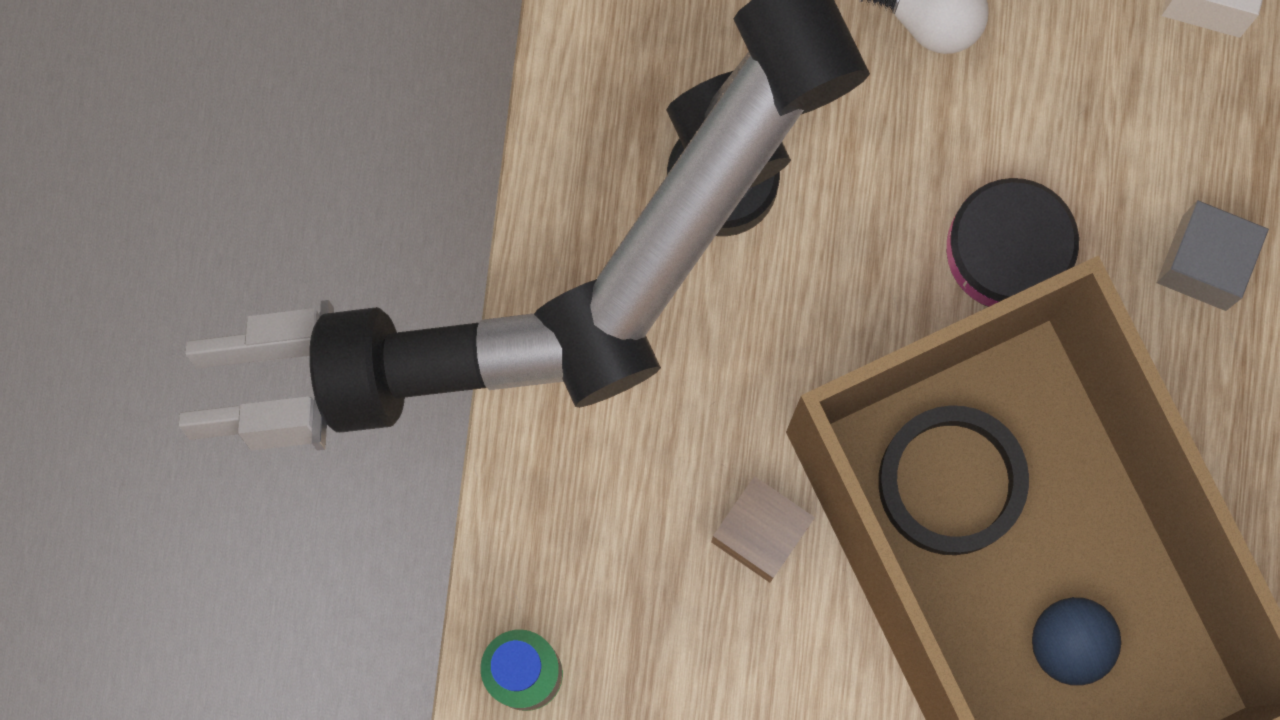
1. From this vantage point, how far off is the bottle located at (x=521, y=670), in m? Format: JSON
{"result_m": 1.54}
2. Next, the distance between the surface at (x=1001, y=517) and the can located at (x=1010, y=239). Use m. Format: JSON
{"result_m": 0.18}
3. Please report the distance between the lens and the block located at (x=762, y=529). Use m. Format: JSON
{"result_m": 1.65}
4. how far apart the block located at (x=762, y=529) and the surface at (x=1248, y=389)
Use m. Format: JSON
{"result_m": 0.34}
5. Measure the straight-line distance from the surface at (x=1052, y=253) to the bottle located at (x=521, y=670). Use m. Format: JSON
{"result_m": 0.45}
